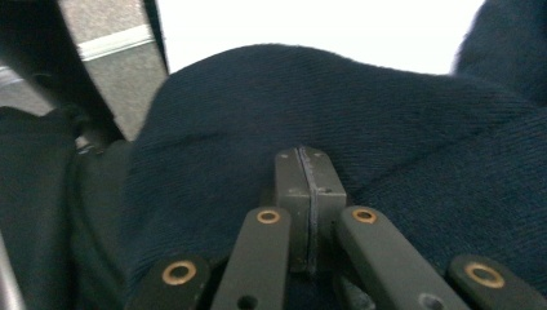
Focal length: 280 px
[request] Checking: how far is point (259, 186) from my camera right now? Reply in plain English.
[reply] Approximately 100 millimetres.
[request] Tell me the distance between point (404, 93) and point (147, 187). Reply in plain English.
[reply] 101 millimetres
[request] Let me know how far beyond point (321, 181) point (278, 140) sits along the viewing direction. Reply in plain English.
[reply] 27 millimetres more distance.
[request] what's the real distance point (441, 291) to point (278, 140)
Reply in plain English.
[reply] roughly 75 millimetres
